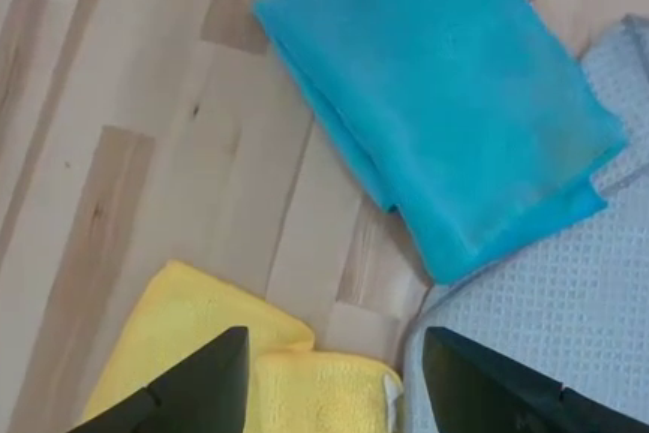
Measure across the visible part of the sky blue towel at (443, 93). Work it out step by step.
Physical size ≈ 15.6 cm
Endpoints: (348, 163), (540, 24)
Size in the image = √((540 - 348)² + (163 - 24)²) = 237 px
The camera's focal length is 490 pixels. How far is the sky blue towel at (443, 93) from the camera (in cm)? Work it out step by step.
Depth = focal length × physical size / size in the image = 490 × 15.6 / 237 = 32.3 cm
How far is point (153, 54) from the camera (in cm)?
32.5
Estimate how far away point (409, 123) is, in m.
0.306
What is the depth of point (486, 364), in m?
0.084
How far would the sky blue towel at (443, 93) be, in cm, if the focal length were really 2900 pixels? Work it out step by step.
Depth = focal length × physical size / size in the image = 2900 × 15.6 / 237 = 190.9 cm
